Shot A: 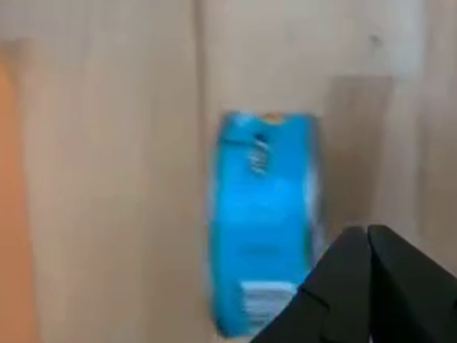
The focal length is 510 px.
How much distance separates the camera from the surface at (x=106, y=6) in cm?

I'd estimate 24.6 cm.

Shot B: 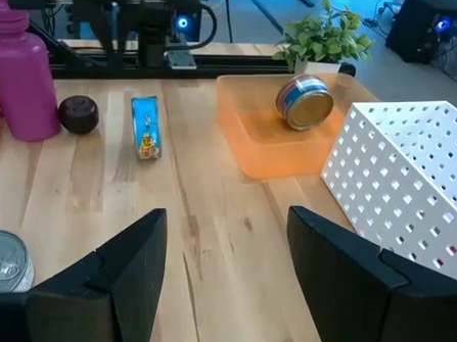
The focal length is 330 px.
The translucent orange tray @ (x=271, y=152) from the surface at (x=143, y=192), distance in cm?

Straight line: 17.0 cm.

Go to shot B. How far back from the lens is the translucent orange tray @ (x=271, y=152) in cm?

About 43.0 cm from the camera.

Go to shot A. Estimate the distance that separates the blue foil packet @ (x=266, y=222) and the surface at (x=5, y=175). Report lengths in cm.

About 14.9 cm.

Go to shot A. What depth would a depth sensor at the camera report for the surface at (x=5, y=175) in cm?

I'd estimate 25.2 cm.

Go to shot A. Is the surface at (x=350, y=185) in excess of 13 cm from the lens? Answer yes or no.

yes

